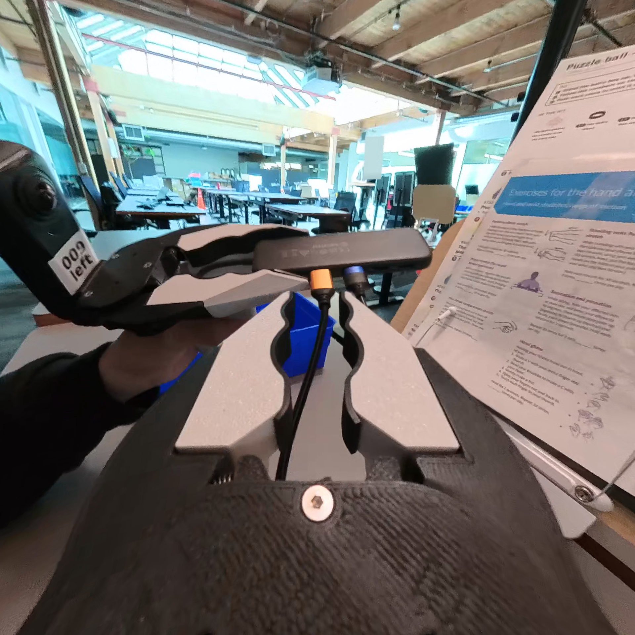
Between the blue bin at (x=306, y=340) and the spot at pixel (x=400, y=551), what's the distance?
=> About 0.41 m.
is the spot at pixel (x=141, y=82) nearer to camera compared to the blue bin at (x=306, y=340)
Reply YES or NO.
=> NO.
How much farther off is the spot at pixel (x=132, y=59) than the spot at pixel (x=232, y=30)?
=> About 0.73 m.
